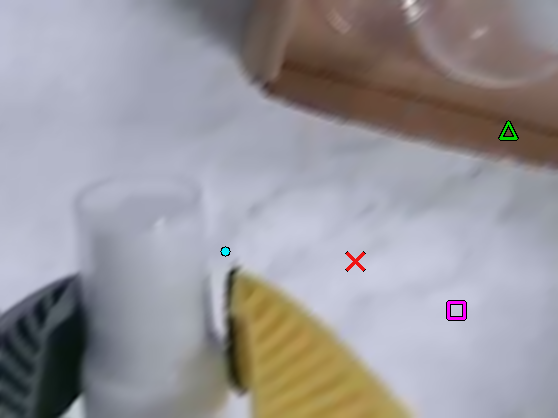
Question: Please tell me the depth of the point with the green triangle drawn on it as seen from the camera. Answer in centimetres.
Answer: I'd estimate 22.9 centimetres.

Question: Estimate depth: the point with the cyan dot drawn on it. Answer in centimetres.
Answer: I'd say 24.0 centimetres.

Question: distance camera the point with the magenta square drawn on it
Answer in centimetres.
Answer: Somewhere near 25.8 centimetres.

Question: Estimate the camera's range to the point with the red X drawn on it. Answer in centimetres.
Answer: It's 24.7 centimetres away.

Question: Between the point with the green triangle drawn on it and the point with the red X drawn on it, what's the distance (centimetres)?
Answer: My estimate is 5.9 centimetres.

